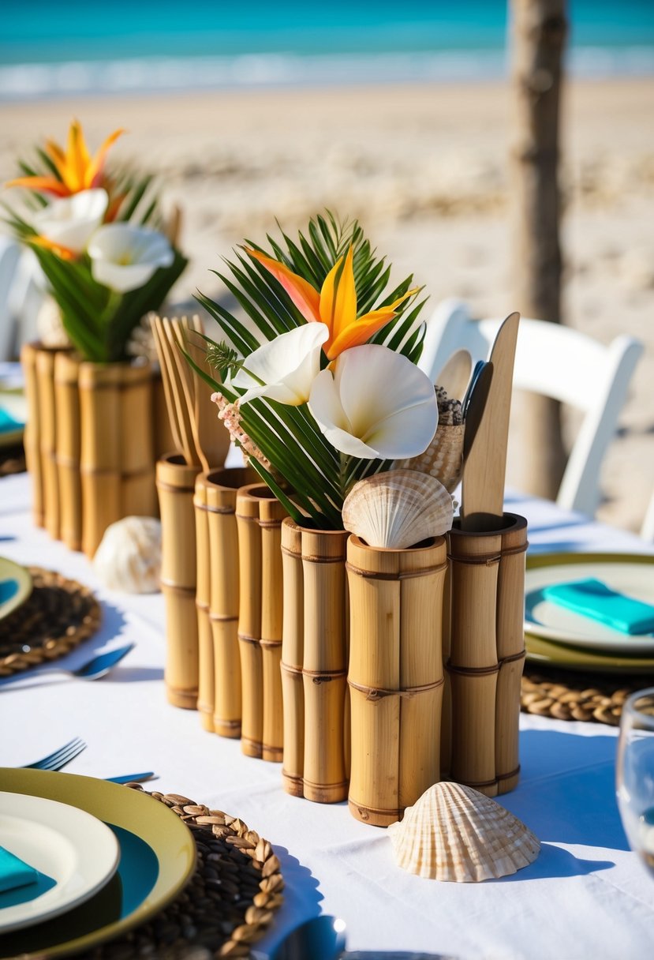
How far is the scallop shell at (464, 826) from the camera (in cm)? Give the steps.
Opposite edges: (389, 839), (537, 839)
Physical span ≈ 7.4 cm
Apparent span = 537 - 389 = 148 px
Focal length ≈ 2940 px
Distance from the camera = focal length × physical span / apparent span = 2940 × 7.4 / 148 = 147.0 cm
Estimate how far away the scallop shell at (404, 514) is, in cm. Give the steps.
Opposite edges: (342, 509), (453, 509)
Physical span ≈ 5.7 cm
Apparent span = 453 - 342 = 111 px
Distance from the camera = focal length × physical span / apparent span = 2940 × 5.7 / 111 = 151.0 cm
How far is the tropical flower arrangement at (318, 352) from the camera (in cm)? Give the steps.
Opposite edges: (242, 245), (403, 460)
Physical span ≈ 13.9 cm
Apparent span = √((403 - 242)² + (460 - 245)²) = 269 px
Distance from the camera = focal length × physical span / apparent span = 2940 × 13.9 / 269 = 151.9 cm
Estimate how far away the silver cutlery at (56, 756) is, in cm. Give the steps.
Opposite edges: (29, 769), (82, 740)
Physical span ≈ 3.2 cm
Apparent span = √((82 - 29)² + (769 - 740)²) = 60 px
Distance from the camera = focal length × physical span / apparent span = 2940 × 3.2 / 60 = 156.8 cm
